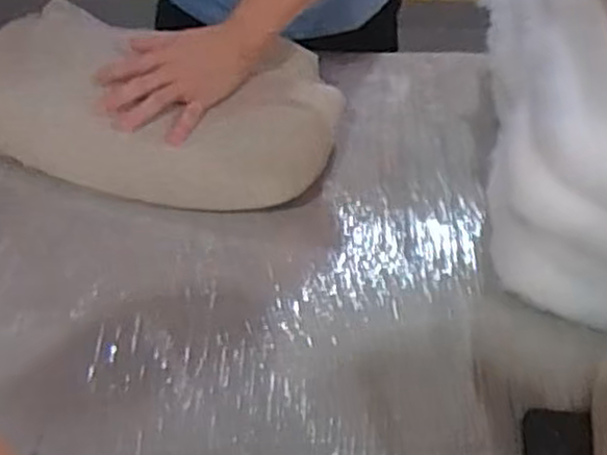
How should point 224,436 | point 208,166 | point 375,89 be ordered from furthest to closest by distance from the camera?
point 375,89 → point 208,166 → point 224,436

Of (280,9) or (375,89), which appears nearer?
(280,9)

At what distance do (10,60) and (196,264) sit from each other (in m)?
0.348

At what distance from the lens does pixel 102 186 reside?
86.8cm

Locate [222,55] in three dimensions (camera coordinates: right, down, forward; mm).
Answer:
(-95, -200, 892)

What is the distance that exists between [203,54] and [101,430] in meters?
0.439

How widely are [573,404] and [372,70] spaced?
0.551 meters

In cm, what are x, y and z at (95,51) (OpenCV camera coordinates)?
(-24.9, -21.1, 91.4)

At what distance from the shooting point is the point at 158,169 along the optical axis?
848 mm

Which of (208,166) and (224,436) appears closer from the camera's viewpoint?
(224,436)

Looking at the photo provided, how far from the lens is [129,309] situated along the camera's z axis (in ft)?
2.547

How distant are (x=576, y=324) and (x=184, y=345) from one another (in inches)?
15.63

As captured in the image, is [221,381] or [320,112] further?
[320,112]

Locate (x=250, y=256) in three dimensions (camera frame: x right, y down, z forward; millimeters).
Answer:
(-57, 31, 817)

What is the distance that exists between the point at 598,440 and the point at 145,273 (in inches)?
18.30

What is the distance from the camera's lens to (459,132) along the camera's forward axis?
3.226ft

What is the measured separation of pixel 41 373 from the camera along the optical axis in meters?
0.718

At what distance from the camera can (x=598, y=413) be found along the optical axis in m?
0.673

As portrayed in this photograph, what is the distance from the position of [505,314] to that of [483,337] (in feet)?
0.108

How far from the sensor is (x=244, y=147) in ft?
2.782

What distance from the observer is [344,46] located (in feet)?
3.535

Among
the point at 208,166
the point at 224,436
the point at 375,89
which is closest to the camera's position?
the point at 224,436

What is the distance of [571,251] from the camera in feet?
2.384
